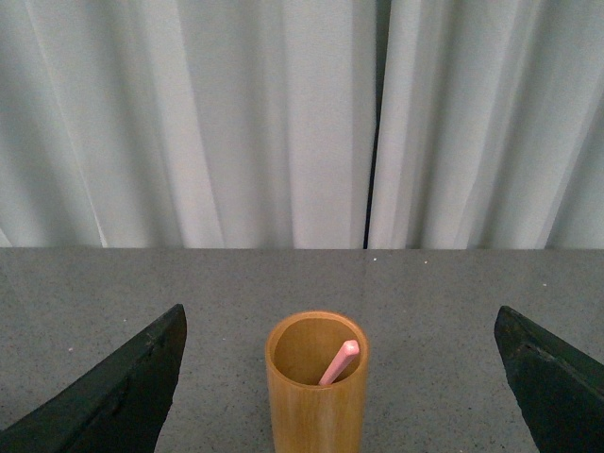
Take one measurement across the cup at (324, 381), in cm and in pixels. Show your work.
Physical span ≈ 7.2 cm
Edge pixels: (268, 381), (365, 381)
Apparent span = 365 - 268 = 97 px
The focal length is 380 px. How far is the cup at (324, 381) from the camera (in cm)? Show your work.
Distance from the camera = focal length · physical span / apparent span = 380 · 7.2 / 97 = 28.2 cm
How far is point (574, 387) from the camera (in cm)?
7.3
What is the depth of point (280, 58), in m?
0.518
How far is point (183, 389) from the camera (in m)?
0.412
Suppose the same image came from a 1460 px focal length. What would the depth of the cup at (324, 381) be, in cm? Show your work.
Distance from the camera = focal length · physical span / apparent span = 1460 · 7.2 / 97 = 108.4 cm
